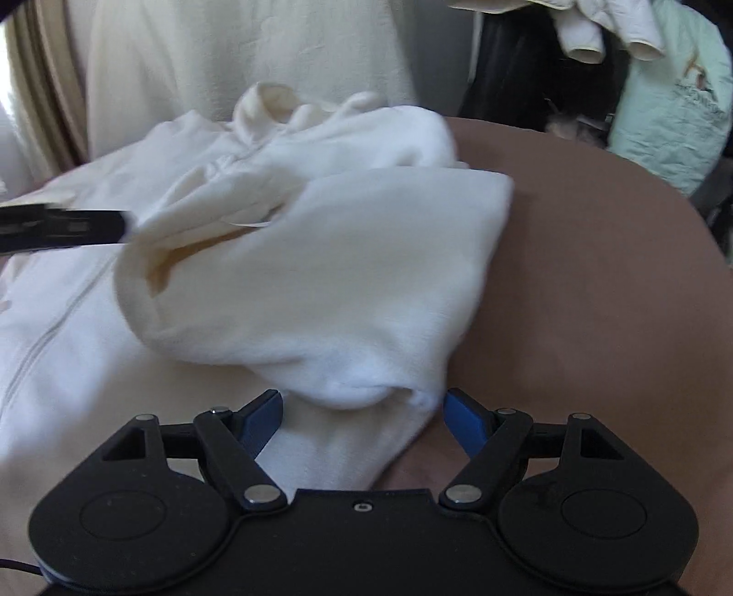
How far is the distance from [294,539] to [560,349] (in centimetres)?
19.8

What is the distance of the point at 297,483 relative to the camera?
131 millimetres

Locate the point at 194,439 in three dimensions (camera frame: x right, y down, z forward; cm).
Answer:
(-4.6, 3.5, 8.3)

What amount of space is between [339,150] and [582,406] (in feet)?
0.979

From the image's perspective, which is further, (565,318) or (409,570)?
(565,318)

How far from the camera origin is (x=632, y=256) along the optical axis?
0.787 ft

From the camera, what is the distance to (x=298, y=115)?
0.361 m

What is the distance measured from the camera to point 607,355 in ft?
0.596

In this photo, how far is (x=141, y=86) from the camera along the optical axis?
529mm

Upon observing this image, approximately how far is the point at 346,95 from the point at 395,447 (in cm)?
63.4

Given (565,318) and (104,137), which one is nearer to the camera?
(565,318)

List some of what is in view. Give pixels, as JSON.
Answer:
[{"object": "white padded jacket", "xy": [591, 32]}]

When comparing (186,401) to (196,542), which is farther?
(186,401)

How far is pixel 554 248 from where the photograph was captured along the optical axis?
9.69 inches

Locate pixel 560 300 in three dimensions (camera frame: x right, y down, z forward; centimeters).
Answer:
(14.2, -0.9, 21.2)

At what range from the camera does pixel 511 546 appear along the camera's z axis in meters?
0.041

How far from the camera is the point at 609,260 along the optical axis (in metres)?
0.237

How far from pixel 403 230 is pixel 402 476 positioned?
0.461 ft
